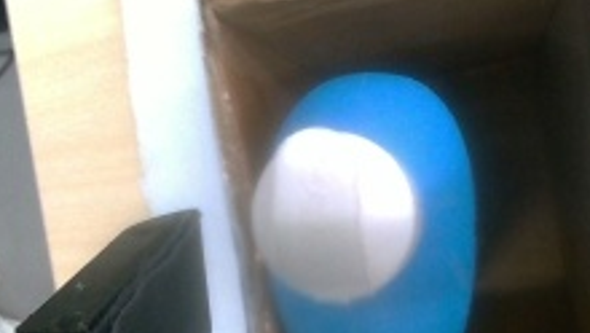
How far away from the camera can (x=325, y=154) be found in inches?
4.15

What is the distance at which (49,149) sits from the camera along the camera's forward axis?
38.6cm

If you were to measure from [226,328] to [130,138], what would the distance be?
128 mm

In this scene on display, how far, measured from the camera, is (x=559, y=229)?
256 mm

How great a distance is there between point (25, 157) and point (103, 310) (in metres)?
1.22

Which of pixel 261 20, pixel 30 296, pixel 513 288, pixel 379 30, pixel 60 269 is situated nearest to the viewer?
pixel 261 20

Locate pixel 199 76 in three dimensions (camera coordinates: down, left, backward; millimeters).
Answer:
(-50, 52, -344)

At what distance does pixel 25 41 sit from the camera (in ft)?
1.29

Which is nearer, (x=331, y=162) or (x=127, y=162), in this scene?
(x=331, y=162)

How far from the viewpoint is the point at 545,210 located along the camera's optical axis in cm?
26.7

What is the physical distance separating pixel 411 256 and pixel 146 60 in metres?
0.28

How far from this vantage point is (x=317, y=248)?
0.351ft

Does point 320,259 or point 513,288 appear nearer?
point 320,259

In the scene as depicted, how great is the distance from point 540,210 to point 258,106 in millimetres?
167

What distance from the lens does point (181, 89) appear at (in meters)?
0.35

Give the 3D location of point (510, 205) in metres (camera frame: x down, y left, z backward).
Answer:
(0.019, -0.105, -0.273)

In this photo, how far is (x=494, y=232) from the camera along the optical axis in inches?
10.84

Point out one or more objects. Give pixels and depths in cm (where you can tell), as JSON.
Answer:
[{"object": "blue bottle", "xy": [398, 294]}, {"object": "white cap", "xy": [336, 216], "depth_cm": 10.5}]
